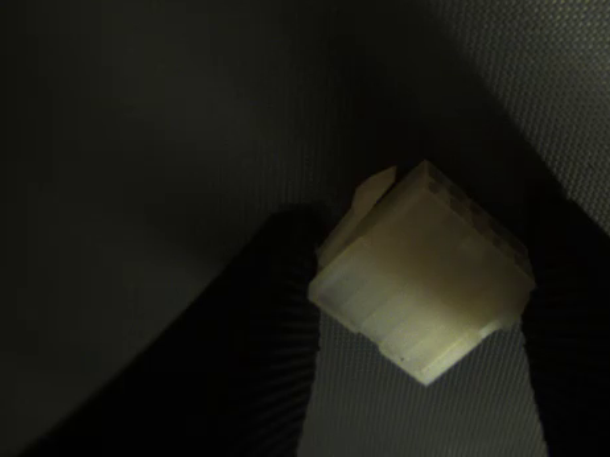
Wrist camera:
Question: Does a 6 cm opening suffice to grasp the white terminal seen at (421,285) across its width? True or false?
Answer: true

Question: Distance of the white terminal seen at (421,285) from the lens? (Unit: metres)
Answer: approx. 0.117 m

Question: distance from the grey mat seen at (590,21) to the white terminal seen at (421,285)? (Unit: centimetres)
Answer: approx. 4.6 cm

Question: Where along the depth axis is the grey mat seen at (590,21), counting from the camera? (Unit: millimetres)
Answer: approx. 118 mm

